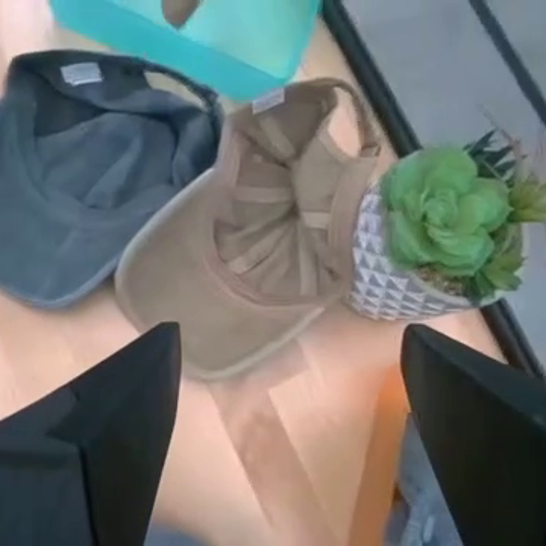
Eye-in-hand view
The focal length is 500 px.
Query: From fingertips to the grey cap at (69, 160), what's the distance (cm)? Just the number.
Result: 39.8
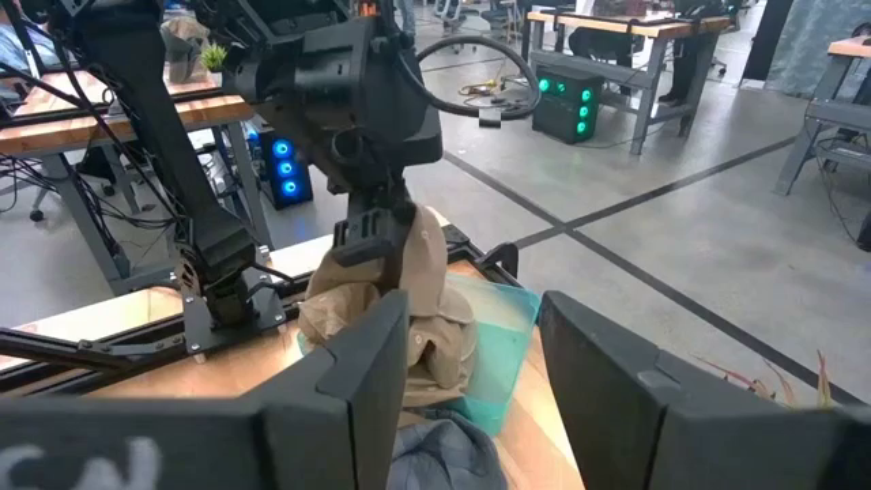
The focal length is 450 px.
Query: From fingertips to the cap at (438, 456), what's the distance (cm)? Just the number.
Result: 37.3
